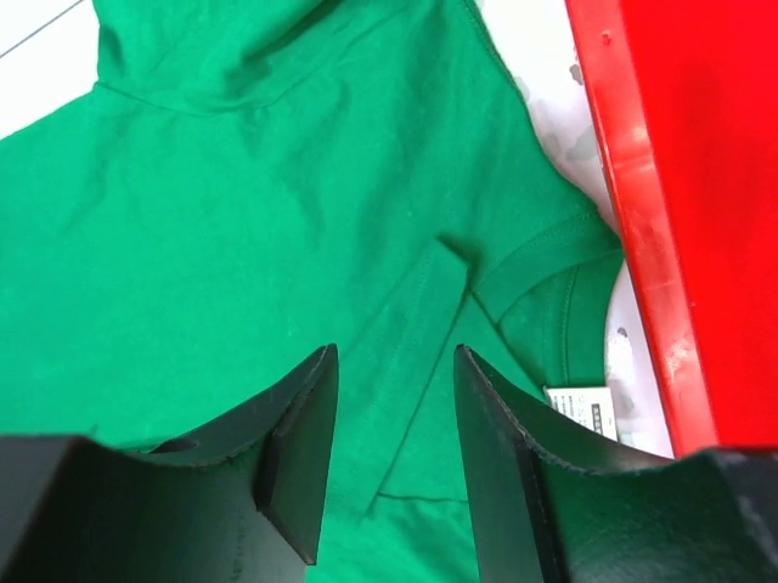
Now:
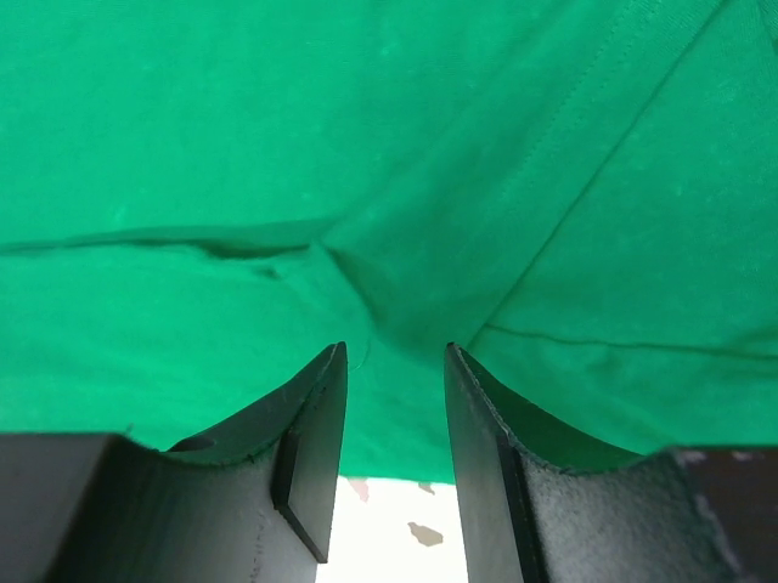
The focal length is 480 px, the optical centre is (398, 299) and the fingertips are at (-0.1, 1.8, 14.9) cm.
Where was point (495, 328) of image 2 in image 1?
[383, 495]
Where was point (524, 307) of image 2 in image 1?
[399, 480]
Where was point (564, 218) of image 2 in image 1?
[409, 425]
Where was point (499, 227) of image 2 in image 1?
[372, 432]
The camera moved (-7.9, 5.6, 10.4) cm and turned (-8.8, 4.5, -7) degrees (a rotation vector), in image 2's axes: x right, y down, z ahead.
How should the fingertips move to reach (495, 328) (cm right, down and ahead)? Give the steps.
In image 1: (383, 495)
Lens distortion: small
With the camera's turn undone = (383, 495) rotated by (8.8, -4.5, 7) degrees = (328, 409)
Parallax in x = 328 − 495 = -167 px
Pixels from centre = 328 − 398 = -70 px
Depth = (focal length × move right − pixels from centre × move ahead) / parallax = (480 × (-7.9) − (-70) × 10.4) / (-167) = (-3792 − (-728)) / (-167) = -3064 / (-167) = 18.3 cm
Right of the camera = (x − centre x) × depth / focal length = (495 − 398) × 18.3 / 480 = 3.7 cm
Down from the camera = (y − centre y) × depth / focal length = (328 − 299) × 18.3 / 480 = 1.1 cm
From the fingertips = (right, down, depth) − fingertips = (3.7, 1.1, 18.3) − (-0.1, 1.8, 14.9) = (3.8, -0.7, 3.4) cm
Between the fingers? no
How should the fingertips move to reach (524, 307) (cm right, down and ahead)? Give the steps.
In image 1: (399, 480)
Lens distortion: small
With the camera's turn undone = (399, 480) rotated by (8.8, -4.5, 7) degrees = (345, 397)
Parallax in x = 345 − 524 = -179 px
Pixels from centre = 345 − 398 = -53 px
Depth = (focal length × move right − pixels from centre × move ahead) / parallax = (480 × (-7.9) − (-53) × 10.4) / (-179) = (-3792 − (-551.2)) / (-179) = -3240.8 / (-179) = 18.1 cm
Right of the camera = (x − centre x) × depth / focal length = (524 − 398) × 18.1 / 480 = 4.8 cm
Down from the camera = (y − centre y) × depth / focal length = (307 − 299) × 18.1 / 480 = 0.3 cm
From the fingertips = (right, down, depth) − fingertips = (4.8, 0.3, 18.1) − (-0.1, 1.8, 14.9) = (4.9, -1.5, 3.2) cm
Between the fingers? no
